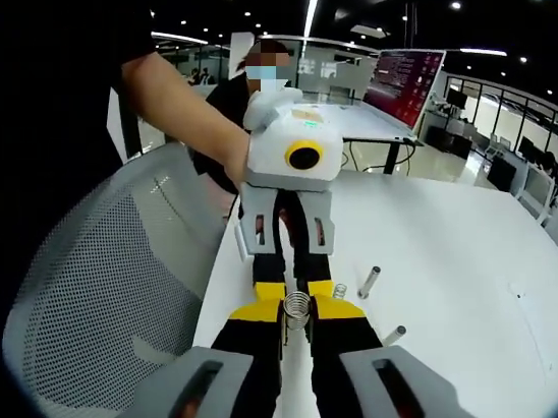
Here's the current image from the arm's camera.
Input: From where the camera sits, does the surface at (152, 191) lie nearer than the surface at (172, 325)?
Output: Nope.
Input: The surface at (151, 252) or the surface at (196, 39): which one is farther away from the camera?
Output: The surface at (196, 39).
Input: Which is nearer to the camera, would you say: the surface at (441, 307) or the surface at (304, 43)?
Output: The surface at (441, 307).
